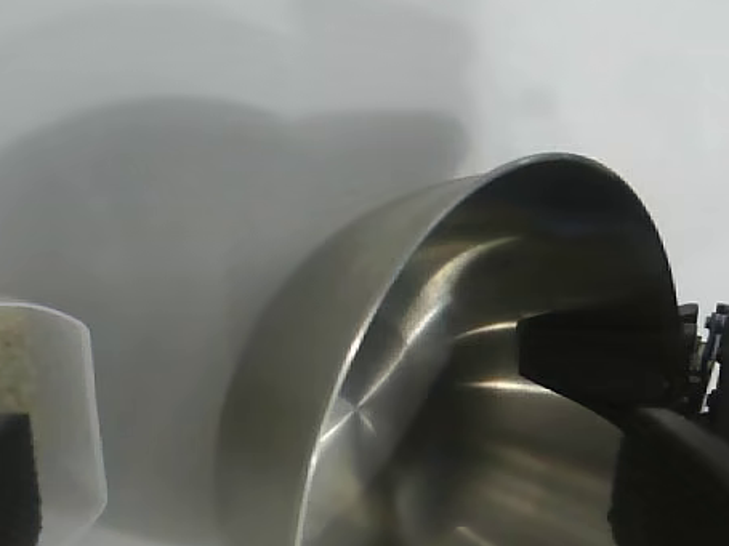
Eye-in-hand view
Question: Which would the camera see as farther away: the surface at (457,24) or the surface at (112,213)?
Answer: the surface at (457,24)

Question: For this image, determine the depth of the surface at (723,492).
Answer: 9.6 cm

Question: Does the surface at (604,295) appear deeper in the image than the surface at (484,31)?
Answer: no

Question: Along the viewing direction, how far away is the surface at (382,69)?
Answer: 36.8 cm

